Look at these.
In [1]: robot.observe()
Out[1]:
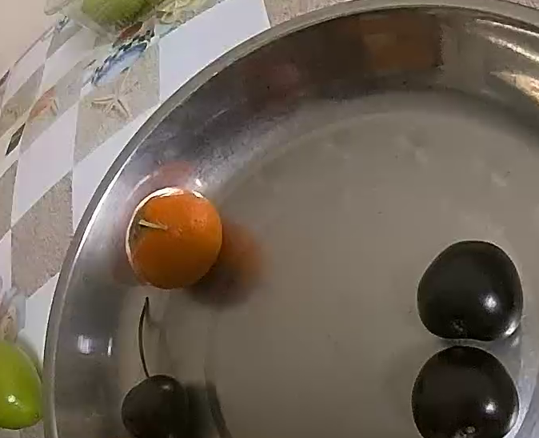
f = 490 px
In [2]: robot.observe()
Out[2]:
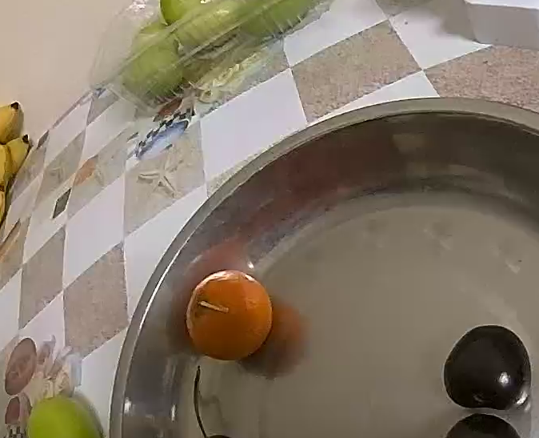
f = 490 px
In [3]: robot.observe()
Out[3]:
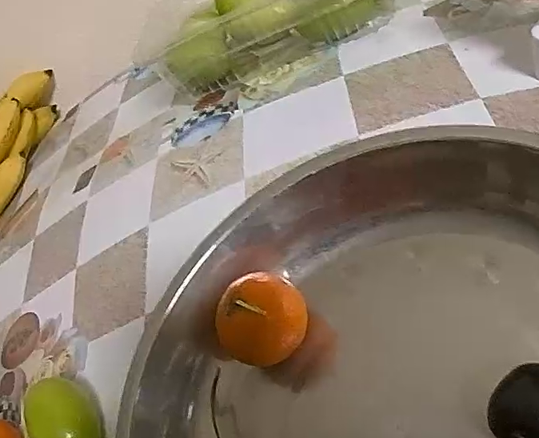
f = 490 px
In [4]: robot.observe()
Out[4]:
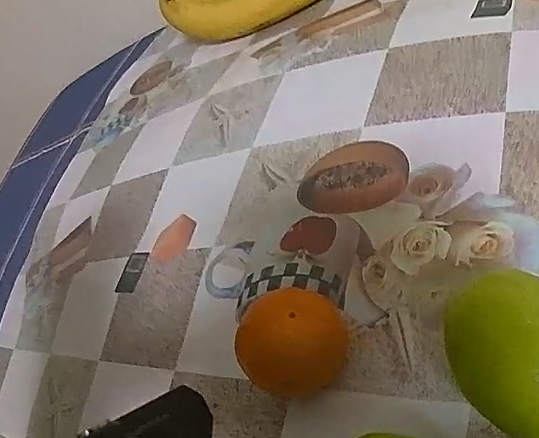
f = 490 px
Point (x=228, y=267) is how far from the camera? Depth: 227mm.
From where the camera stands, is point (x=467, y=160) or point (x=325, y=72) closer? The closer one is point (x=467, y=160).
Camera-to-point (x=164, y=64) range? Depth: 449mm.
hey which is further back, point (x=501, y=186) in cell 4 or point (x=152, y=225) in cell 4 Point (x=152, y=225) in cell 4 is the more distant one.
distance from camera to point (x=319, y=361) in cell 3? Roughly 192mm from the viewpoint.
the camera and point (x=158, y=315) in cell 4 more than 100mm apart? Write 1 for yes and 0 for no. 1
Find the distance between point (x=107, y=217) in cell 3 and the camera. Approximately 333mm.
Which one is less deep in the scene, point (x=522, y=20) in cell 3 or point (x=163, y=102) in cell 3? Point (x=522, y=20) in cell 3 is closest.
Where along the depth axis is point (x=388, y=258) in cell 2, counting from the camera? Estimated at 197mm.
